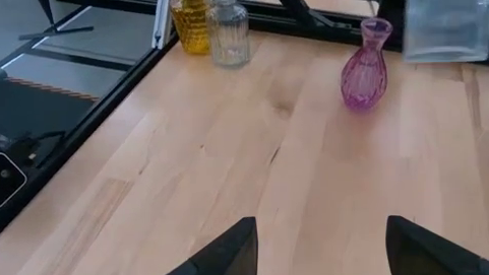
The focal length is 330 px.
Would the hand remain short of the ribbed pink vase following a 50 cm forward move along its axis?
No.
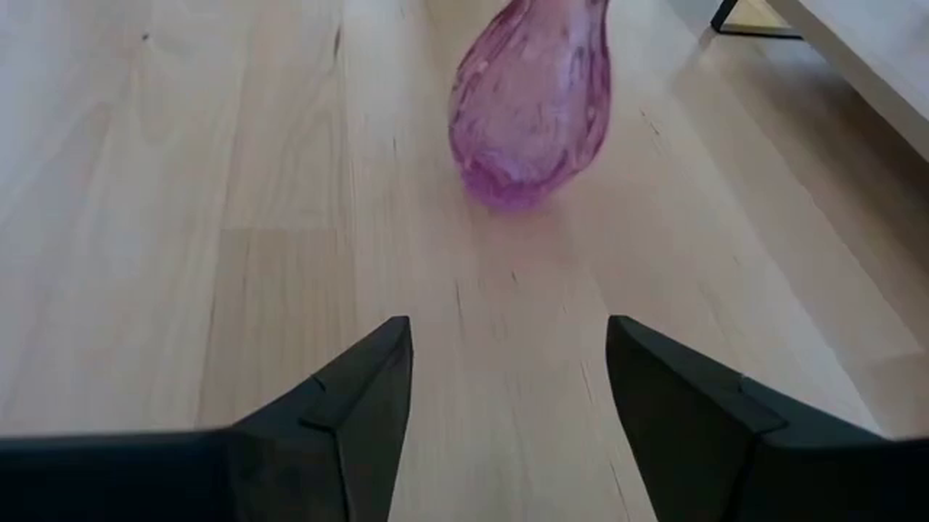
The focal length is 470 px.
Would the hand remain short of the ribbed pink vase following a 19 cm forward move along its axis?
No.
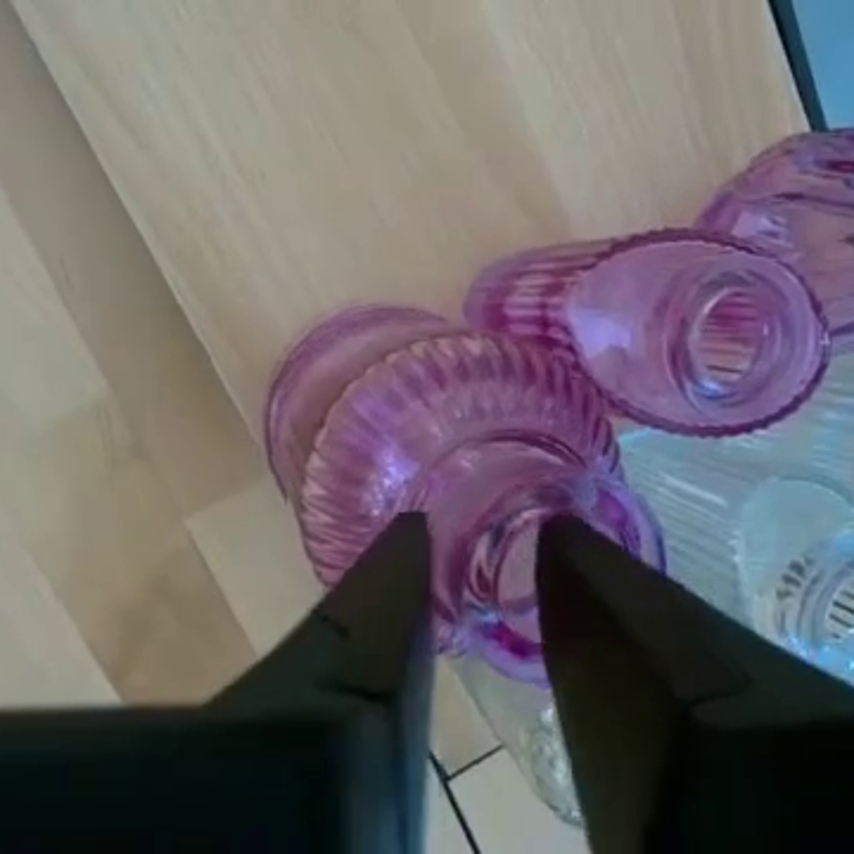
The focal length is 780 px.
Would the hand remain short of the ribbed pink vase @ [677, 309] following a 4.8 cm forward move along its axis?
Yes.
